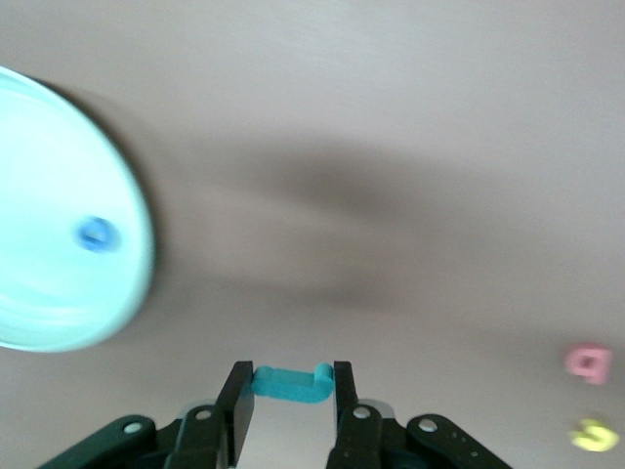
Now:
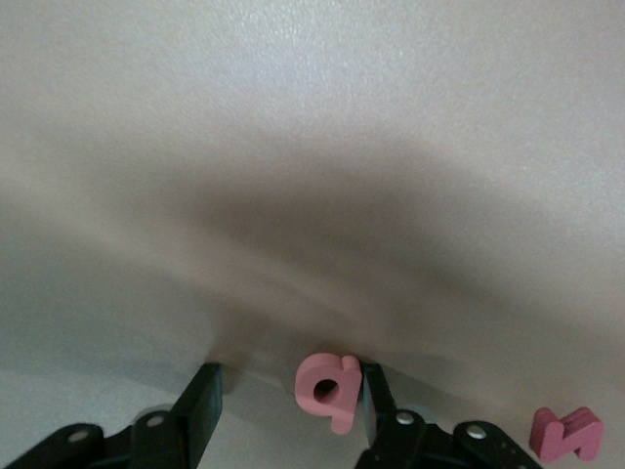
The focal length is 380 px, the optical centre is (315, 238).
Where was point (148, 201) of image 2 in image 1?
[489, 286]
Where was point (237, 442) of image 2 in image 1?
[530, 396]
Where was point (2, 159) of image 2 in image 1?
[421, 281]
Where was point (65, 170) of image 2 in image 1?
[450, 280]
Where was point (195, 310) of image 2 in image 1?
[510, 331]
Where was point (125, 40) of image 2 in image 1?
[482, 221]
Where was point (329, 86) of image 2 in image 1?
[578, 220]
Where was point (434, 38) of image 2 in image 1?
out of view
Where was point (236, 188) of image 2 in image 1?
[532, 272]
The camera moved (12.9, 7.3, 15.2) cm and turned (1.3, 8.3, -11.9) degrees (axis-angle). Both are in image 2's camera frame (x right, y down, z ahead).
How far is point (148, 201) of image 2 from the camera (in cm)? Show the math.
In image 1: (489, 286)
Lens distortion: small
Without the rotation = (489, 286) rotated by (-1.3, -8.3, 11.9) degrees = (413, 320)
Shift in x = 413 - 148 = 265 px
Pixels from centre = 413 - 315 = 98 px
Depth = (focal length × move right - pixels from centre × move ahead) / shift = (380 × 12.9 - 98 × 15.2) / 265 = (4902 - 1489.6) / 265 = 3412.4 / 265 = 12.9 cm
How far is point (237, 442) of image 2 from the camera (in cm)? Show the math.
In image 1: (530, 396)
Lens distortion: small
Without the rotation = (530, 396) rotated by (-1.3, -8.3, 11.9) degrees = (429, 430)
Shift in x = 429 - 237 = 192 px
Pixels from centre = 429 - 315 = 114 px
Depth = (focal length × move right - pixels from centre × move ahead) / shift = (380 × 12.9 - 114 × 15.2) / 192 = (4902 - 1732.8) / 192 = 3169.2 / 192 = 16.5 cm
